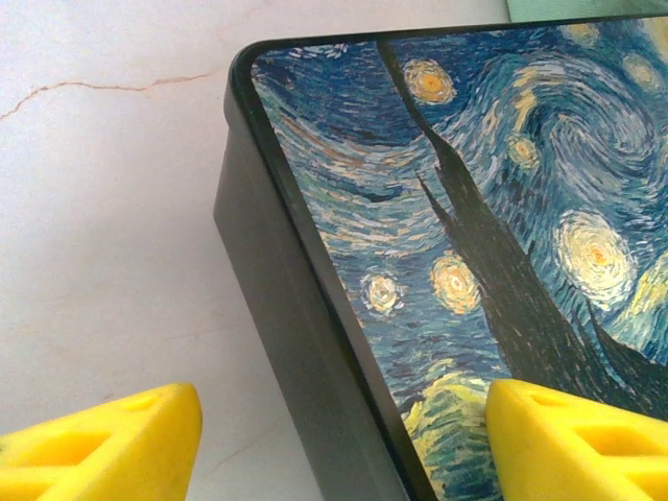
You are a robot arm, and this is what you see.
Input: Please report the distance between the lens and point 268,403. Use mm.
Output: 158
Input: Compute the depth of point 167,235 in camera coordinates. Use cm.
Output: 16.6
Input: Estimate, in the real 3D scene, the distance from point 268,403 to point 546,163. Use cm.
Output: 12.9
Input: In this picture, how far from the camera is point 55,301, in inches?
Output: 5.7
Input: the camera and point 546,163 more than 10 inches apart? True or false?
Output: false
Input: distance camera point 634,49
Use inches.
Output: 6.5
